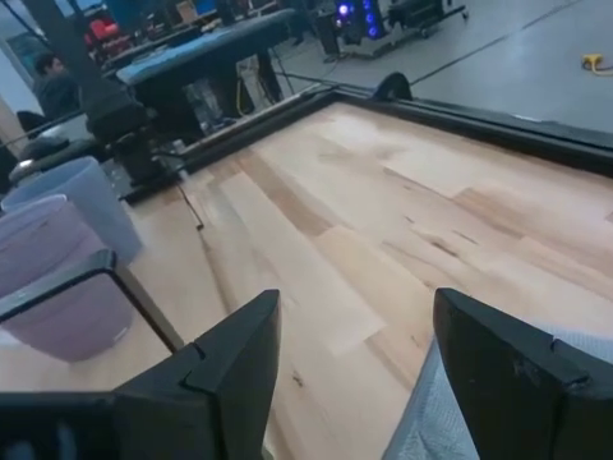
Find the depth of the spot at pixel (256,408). About 3.3 inches
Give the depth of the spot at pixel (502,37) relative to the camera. About 149.0 inches
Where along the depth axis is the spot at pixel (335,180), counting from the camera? About 20.2 inches
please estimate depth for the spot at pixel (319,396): About 10.6 inches
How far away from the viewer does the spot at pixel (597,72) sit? About 102.7 inches
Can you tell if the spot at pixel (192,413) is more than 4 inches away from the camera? No
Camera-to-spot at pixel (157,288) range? About 17.7 inches
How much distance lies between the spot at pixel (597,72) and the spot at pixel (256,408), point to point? About 131.0 inches
